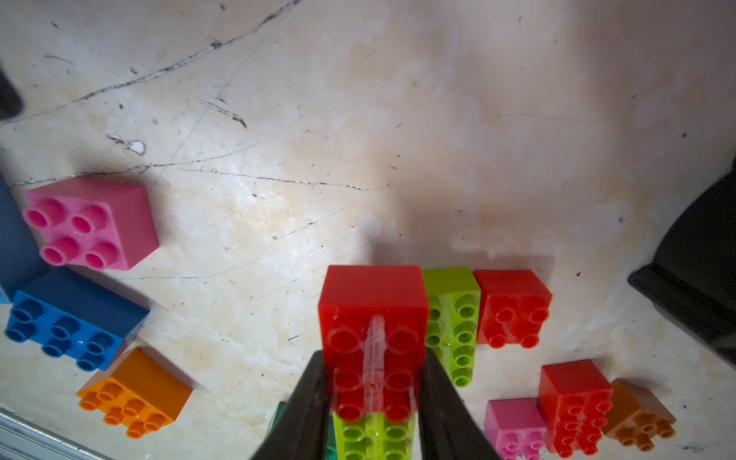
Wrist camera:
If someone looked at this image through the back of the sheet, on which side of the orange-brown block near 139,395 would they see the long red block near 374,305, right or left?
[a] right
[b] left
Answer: b
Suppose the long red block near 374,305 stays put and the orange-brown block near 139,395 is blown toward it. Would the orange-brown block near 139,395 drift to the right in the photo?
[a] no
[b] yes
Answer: b
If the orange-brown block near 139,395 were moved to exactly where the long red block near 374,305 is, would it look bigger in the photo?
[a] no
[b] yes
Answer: b
